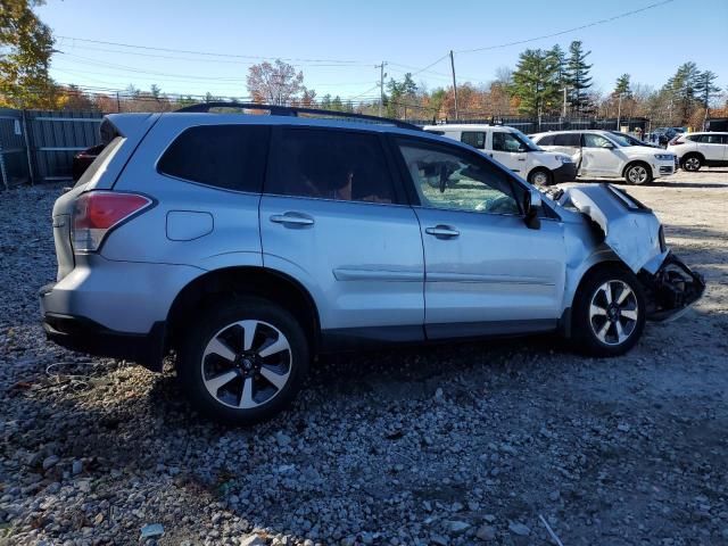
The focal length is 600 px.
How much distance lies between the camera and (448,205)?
13.5ft

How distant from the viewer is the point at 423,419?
3768 mm

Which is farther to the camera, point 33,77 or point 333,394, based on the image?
point 33,77

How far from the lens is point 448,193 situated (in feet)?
13.7

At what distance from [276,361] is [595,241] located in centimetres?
264

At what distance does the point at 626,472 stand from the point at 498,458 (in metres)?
0.65

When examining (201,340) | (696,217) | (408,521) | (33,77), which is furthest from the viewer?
(33,77)

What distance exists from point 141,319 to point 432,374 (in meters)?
2.11

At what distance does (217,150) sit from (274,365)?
1325 millimetres

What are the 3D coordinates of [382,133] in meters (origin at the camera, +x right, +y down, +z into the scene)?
(0.13, -0.93, 4.04)

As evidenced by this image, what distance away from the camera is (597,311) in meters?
4.63

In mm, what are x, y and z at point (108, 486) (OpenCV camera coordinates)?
(-1272, 1063, 3012)

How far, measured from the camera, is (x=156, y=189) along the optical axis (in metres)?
3.34

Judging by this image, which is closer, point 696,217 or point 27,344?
point 27,344

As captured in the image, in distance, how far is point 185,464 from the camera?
3.24 metres

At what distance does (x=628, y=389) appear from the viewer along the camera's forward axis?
4.18 m

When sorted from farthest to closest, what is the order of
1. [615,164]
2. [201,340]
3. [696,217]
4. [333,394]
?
[615,164] → [696,217] → [333,394] → [201,340]

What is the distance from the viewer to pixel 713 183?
20.4 m

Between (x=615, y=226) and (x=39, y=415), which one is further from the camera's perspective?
(x=615, y=226)

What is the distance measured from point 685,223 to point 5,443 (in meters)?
11.7

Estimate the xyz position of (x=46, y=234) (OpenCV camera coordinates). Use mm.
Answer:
(-5281, -633, 10039)

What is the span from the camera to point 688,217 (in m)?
12.4

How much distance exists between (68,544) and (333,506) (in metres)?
1.16
